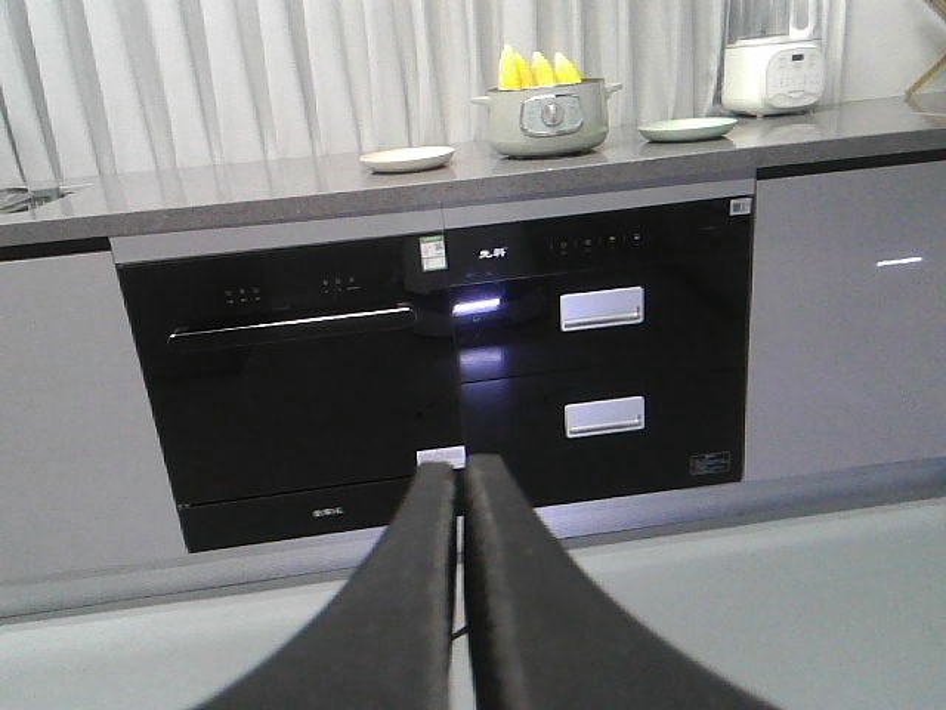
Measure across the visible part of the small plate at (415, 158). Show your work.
True size ≈ 17.0 cm
Edge pixels: (364, 163), (451, 156)
Apparent size = sqrt((451 - 364)^2 + (163 - 156)^2) = 87 px
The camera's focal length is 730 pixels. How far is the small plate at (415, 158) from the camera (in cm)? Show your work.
Distance from the camera = focal length * true size / apparent size = 730 * 17.0 / 87 = 142.6 cm
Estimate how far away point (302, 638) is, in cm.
6.9
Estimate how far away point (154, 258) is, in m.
1.333
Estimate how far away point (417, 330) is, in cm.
140.1
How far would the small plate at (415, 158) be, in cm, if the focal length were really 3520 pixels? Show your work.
Distance from the camera = focal length * true size / apparent size = 3520 * 17.0 / 87 = 687.8 cm
